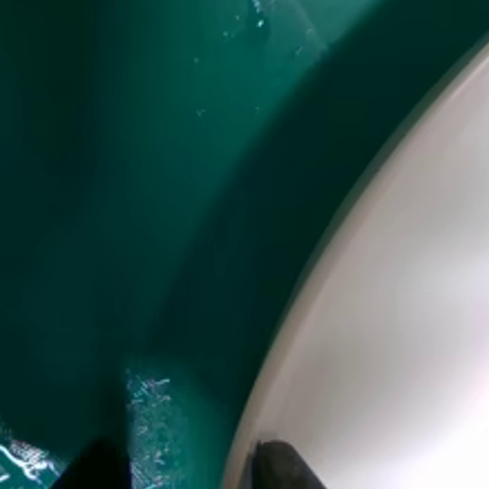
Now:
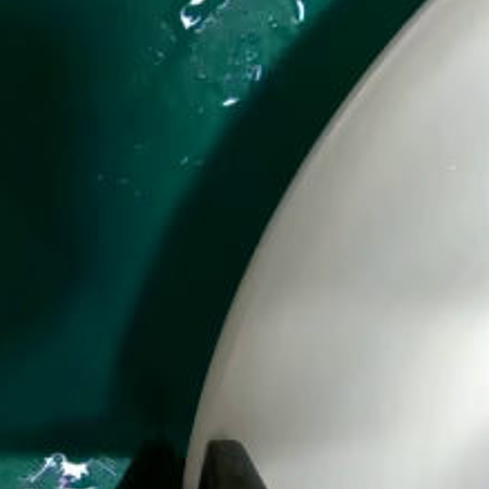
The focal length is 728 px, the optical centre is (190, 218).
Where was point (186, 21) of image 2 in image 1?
moved
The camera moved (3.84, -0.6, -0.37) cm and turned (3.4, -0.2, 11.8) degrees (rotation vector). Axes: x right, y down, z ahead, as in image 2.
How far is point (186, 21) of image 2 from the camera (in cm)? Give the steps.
In image 1: it moved, so can't triangulate
Estimated depth ≈ 9.1 cm
